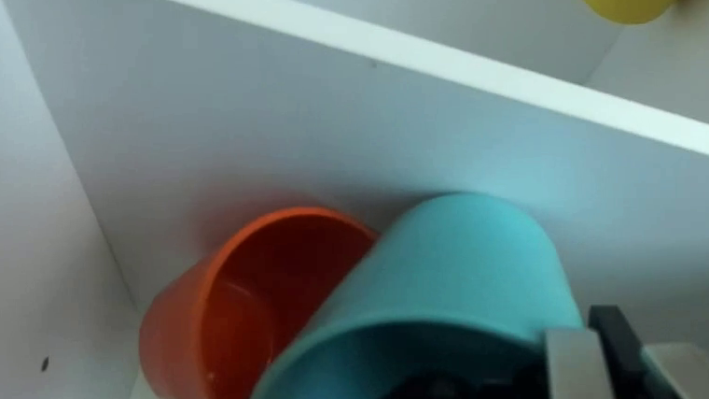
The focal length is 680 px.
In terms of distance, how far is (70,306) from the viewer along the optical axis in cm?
25.3

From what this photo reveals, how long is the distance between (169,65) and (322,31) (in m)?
0.042

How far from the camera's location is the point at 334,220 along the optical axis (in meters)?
0.217

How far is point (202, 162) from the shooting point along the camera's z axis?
21.2 centimetres

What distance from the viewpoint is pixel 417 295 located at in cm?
13.6

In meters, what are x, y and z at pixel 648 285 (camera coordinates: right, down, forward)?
(0.103, 0.030, 0.228)

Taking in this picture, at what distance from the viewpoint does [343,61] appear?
0.160m

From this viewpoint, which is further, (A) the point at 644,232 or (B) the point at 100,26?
(A) the point at 644,232

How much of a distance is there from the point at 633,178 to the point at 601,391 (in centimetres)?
8.7

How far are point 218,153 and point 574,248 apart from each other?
0.114 m

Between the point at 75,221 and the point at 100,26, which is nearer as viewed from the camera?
the point at 100,26

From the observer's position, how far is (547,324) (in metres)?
0.136

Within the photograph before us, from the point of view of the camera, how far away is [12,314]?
0.207 metres

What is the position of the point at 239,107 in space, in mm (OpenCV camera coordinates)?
(-29, -23, 185)

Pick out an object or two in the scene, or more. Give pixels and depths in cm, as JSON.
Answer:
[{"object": "turquoise cup", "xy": [452, 273], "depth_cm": 14.6}, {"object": "shelf", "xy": [460, 130], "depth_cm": 17.4}]

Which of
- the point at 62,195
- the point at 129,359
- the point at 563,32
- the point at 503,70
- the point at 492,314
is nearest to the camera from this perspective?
the point at 492,314

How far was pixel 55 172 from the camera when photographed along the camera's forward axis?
21.5 cm

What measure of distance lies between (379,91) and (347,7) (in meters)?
0.338
